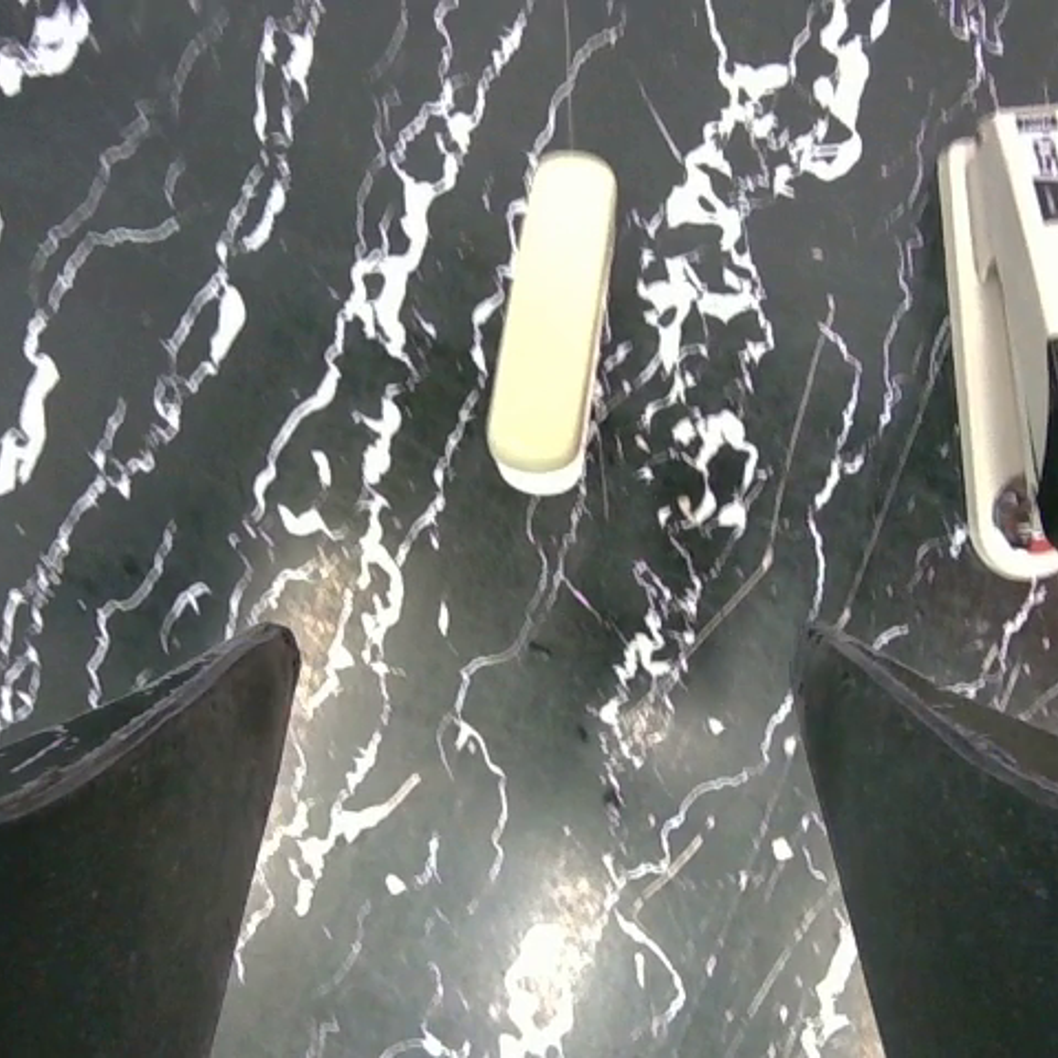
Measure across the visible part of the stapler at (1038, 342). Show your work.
Physical span ~ 15.2 cm
Endpoints: (1019, 110), (1057, 571)
Span in the image = sqrt((1057 - 1019)**2 + (571 - 110)**2) = 463 px
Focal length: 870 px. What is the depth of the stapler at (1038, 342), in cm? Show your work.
Depth = focal length * physical span / span in the image = 870 * 15.2 / 463 = 28.6 cm
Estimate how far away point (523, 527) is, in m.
0.307
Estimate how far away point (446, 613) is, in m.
0.307
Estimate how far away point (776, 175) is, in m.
0.309
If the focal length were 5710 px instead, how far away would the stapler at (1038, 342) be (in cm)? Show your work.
Depth = focal length * physical span / span in the image = 5710 * 15.2 / 463 = 187.5 cm
